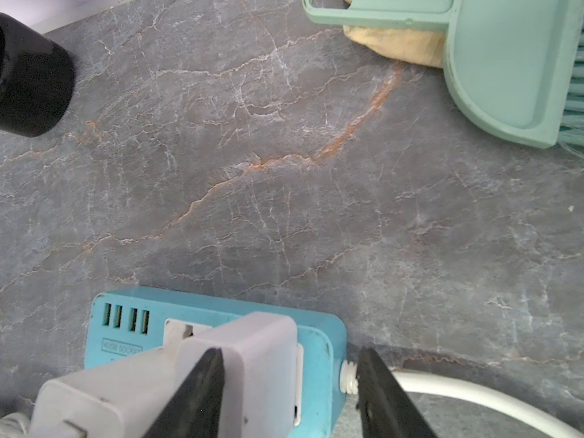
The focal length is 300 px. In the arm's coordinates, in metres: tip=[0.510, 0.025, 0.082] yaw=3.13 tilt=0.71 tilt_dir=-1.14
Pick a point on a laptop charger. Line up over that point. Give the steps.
Laptop charger: at (256, 345)
Where the gripper would land: (319, 338)
Error right in the image: about -0.008 m
Error up in the image: about 0.008 m, ignoring height (the point only appears below the landing spot because of the viewpoint)
Image right, in the arm's axes = (cos(yaw), sin(yaw)) = (cos(3.13), sin(3.13)) = (-1.000, 0.012)
Image up, in the arm's axes = (-sin(yaw), cos(yaw)) = (-0.012, -1.000)
Move = error right * image right + error up * image up = -0.008 * (-1.000, 0.012) + 0.008 * (-0.012, -1.000) = (0.008, -0.008) m
Target = tip + move = (0.510, 0.025) + (0.008, -0.008) = (0.518, 0.017) m
Length of the move = sqrt(0.008^2 + (-0.008)^2) = 0.011 m
Already lined up (within 0.02 m)? 0.011 < 0.02, so yes
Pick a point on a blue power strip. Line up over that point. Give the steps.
Blue power strip: at (210, 305)
Where the gripper would land: (319, 338)
Error right in the image: about -0.065 m
Error up in the image: about 0.008 m
Image right, in the arm's axes = (cos(yaw), sin(yaw)) = (cos(3.13), sin(3.13)) = (-1.000, 0.012)
Image up, in the arm's axes = (-sin(yaw), cos(yaw)) = (-0.012, -1.000)
Move = error right * image right + error up * image up = -0.065 * (-1.000, 0.012) + 0.008 * (-0.012, -1.000) = (0.065, -0.009) m
Target = tip + move = (0.510, 0.025) + (0.065, -0.009) = (0.575, 0.016) m
Length of the move = sqrt(0.065^2 + (-0.009)^2) = 0.066 m
Already lined up (within 0.02 m)? 0.066 >= 0.02, so no
